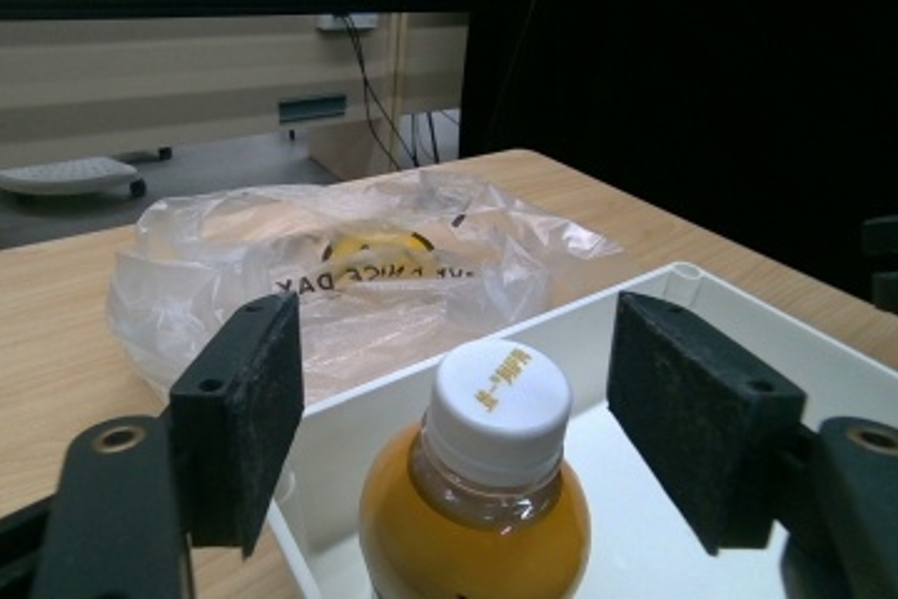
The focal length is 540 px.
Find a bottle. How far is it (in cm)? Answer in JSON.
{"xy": [475, 515], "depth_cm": 9.6}
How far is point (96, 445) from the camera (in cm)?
6.4
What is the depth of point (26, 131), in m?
1.224
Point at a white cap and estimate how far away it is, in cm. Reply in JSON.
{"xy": [500, 405], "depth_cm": 9.2}
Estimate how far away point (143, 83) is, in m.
1.306
